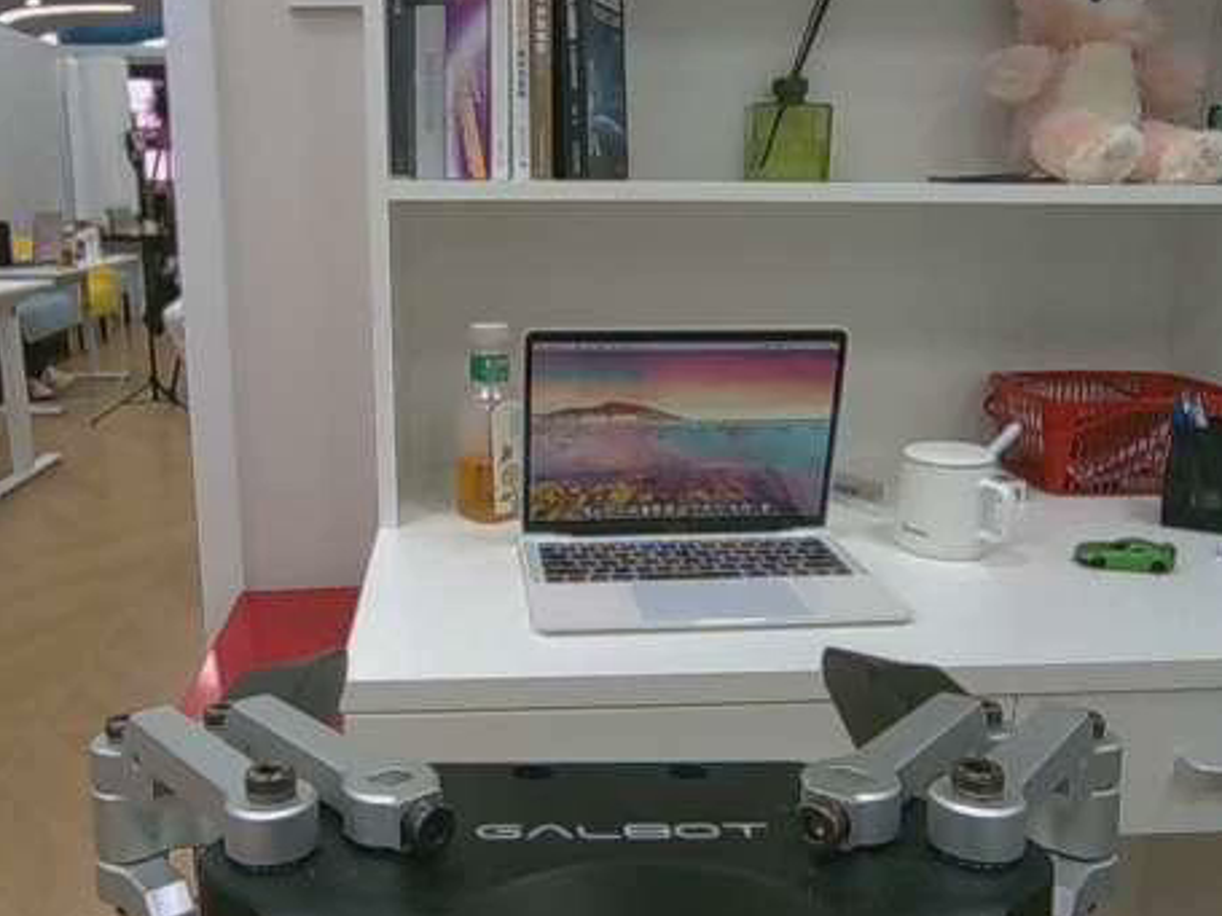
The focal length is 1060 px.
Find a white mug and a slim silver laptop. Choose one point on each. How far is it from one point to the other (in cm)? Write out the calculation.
White mug: pixel (962, 509), depth: about 97.2 cm
Slim silver laptop: pixel (675, 447), depth: about 99.8 cm
Gap across the image: about 26.8 cm
Depth gap = 99.8 - 97.2 = 2.6 cm
Distance = sqrt(gap across the image^2 + depth gap^2) = sqrt(26.8^2 + 2.6^2) = 26.9 cm
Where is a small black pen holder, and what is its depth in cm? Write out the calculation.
Pixel: (1207, 482)
Edges: (1200, 531), (1215, 416)
Span in pixels = sqrt((1215 - 1200)^2 + (531 - 416)^2) = 116 px
True span: about 11.7 cm
Depth = focal length * true span / span in pixels = 1060 * 11.7 / 116 = 106.9 cm
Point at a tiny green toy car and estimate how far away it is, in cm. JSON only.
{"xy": [1110, 554], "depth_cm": 96.2}
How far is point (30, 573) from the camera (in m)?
3.04
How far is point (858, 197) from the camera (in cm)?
102.6
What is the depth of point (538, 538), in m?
1.02
